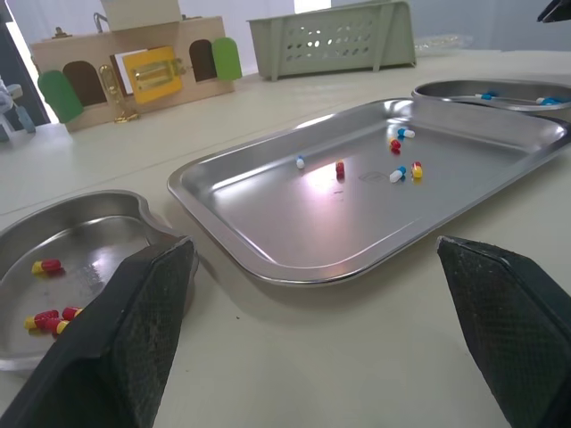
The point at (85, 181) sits 36.4 centimeters from the camera.
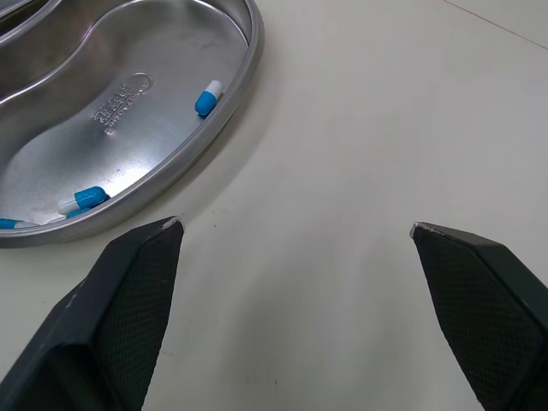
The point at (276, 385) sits 11.3 centimeters from the camera.
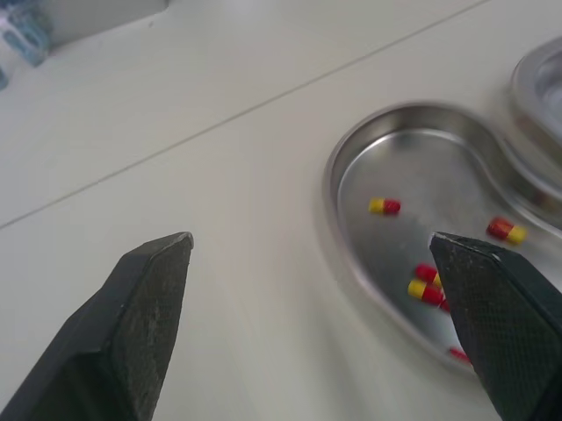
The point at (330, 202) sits 21.5 centimeters from the camera.
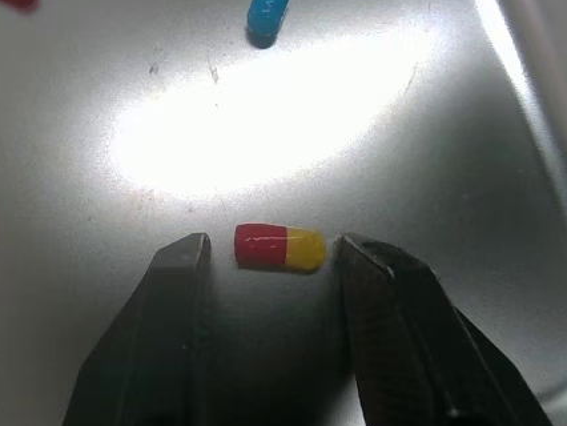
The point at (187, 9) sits 11.5 centimeters from the camera.
